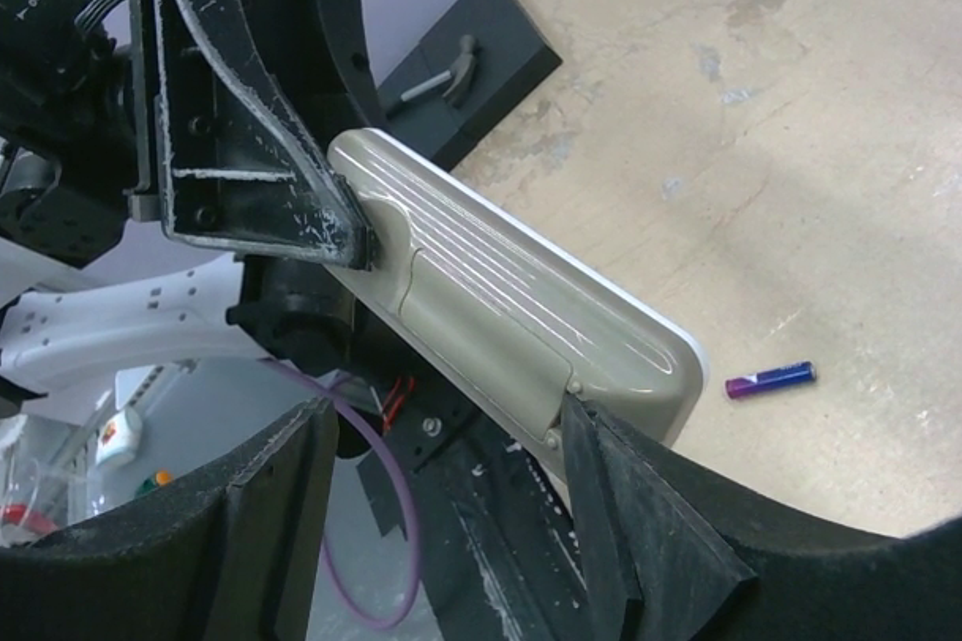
the purple-blue battery near <796, 374> depth from viewpoint (cm)	33.8
side shift to align with the purple-blue battery near <796, 374> (cm; use signs: + is right)	17.0
